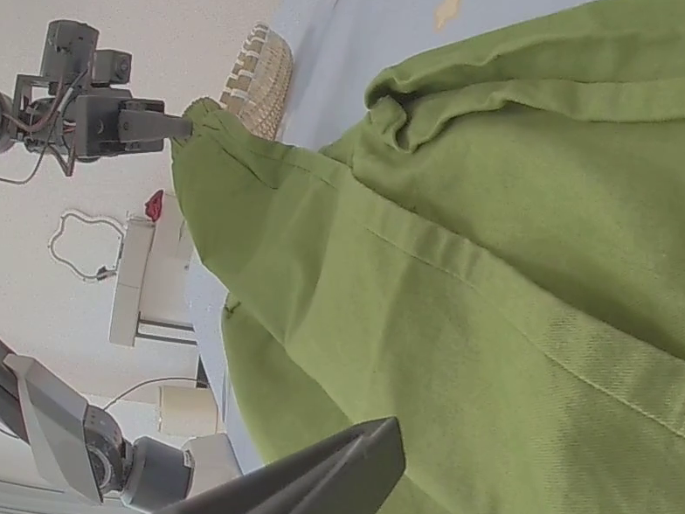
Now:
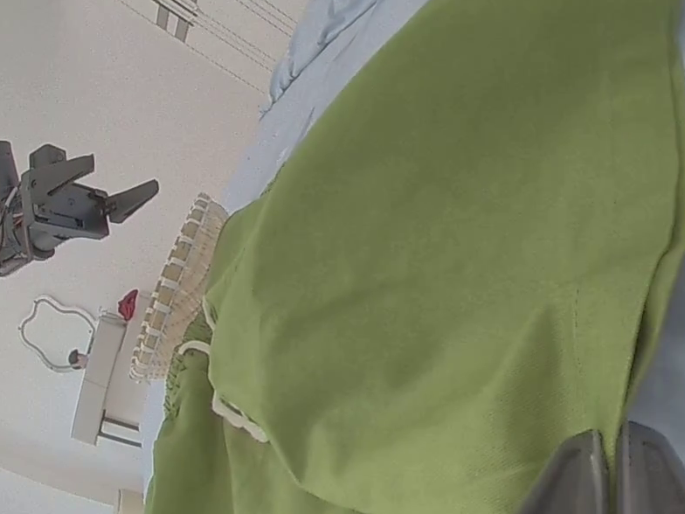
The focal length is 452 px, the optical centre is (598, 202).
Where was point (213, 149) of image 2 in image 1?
[229, 39]
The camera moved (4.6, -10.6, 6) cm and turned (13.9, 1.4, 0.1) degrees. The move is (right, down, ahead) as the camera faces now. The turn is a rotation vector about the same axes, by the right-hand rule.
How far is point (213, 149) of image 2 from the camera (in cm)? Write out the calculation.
Match in image 1: (229, 39)
Lens distortion: too large to triangulate
Estimated depth ~ 201.5 cm
